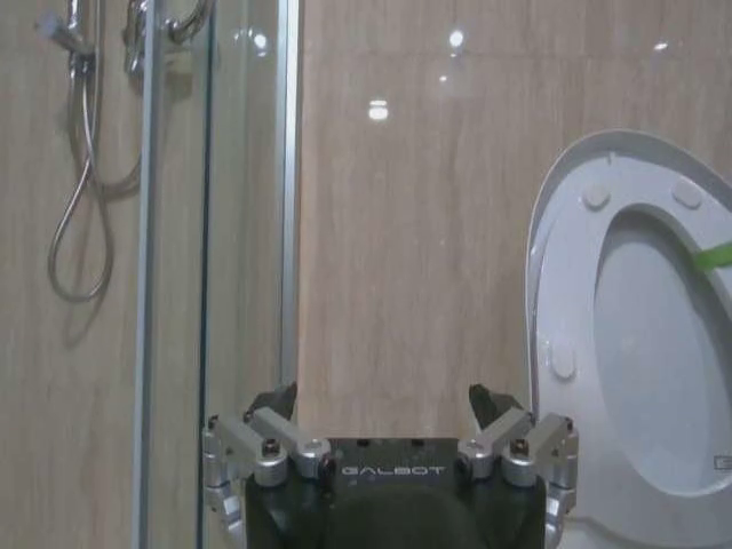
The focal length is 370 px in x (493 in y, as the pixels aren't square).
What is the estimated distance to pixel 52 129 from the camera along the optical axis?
2.940 feet

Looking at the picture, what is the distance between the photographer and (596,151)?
0.602 m

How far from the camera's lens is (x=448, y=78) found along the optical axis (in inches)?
33.87

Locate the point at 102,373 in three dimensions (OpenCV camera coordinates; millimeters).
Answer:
(-630, 172, 868)

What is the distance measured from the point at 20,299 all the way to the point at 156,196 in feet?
2.345

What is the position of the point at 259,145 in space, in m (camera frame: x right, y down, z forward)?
(-0.216, -0.194, 0.728)

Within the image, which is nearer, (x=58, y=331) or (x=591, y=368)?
(x=591, y=368)

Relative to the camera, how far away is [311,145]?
2.925 feet

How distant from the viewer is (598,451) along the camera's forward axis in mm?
476

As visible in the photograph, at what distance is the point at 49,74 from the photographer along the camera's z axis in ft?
2.968

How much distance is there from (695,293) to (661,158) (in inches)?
6.62

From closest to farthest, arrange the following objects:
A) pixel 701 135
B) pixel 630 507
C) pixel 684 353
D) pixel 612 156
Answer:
pixel 630 507, pixel 684 353, pixel 612 156, pixel 701 135

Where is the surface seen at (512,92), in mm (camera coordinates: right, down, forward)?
(335, -322, 852)

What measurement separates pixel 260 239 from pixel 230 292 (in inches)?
6.77

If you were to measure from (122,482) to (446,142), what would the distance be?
964mm

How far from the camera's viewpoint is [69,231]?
884 mm

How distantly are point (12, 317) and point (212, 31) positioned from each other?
2.638ft

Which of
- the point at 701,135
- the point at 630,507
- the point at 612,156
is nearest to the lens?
the point at 630,507

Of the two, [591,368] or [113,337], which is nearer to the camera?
[591,368]

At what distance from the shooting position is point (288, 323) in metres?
0.864

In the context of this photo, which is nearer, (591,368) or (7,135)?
(591,368)

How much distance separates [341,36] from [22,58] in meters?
0.788

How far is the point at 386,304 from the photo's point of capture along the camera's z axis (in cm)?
86.9
